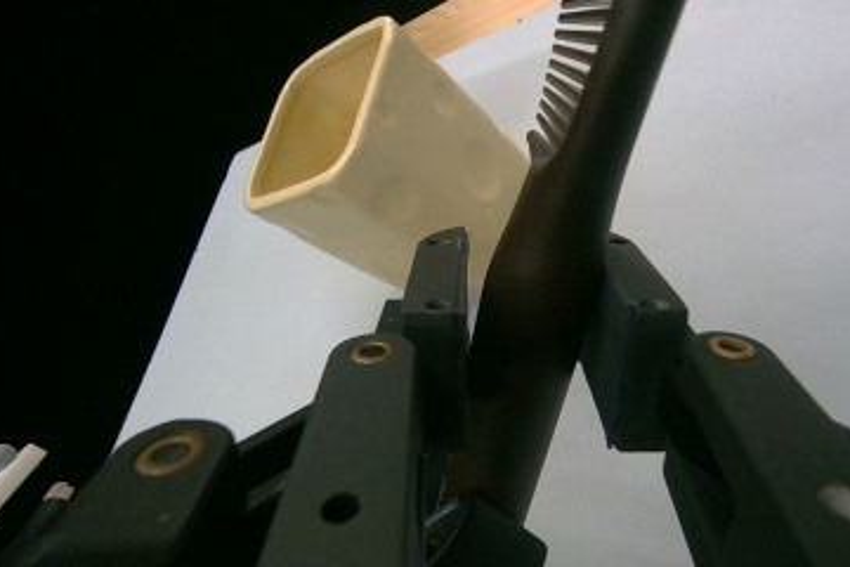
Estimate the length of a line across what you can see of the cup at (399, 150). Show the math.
True size ~ 9.7 cm
Edges: (344, 261), (440, 69)
Size in pixels = sqrt((440 - 344)**2 + (261 - 69)**2) = 215 px
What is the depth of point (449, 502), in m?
0.10
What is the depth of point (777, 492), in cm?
5.0
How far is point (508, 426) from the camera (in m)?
0.09
